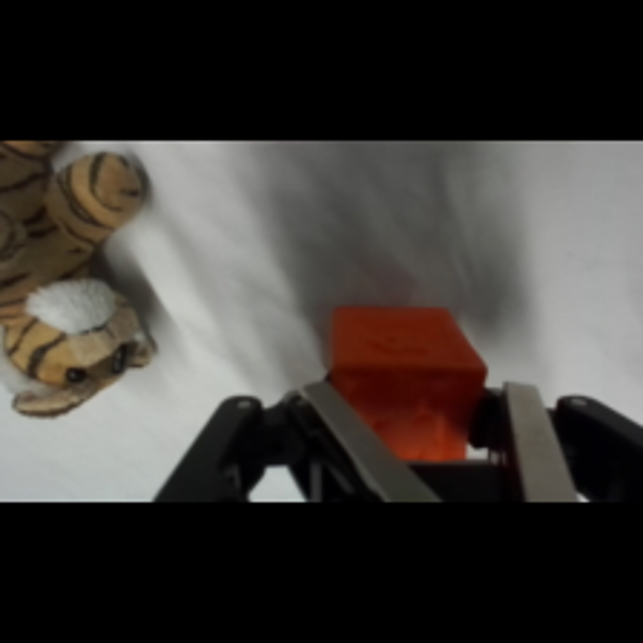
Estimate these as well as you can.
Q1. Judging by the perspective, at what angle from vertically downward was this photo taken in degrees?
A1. Approx. 25 degrees.

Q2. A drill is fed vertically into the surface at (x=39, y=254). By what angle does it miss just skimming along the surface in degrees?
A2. Approx. 7 degrees.

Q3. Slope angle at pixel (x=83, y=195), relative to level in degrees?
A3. Approx. 9 degrees.

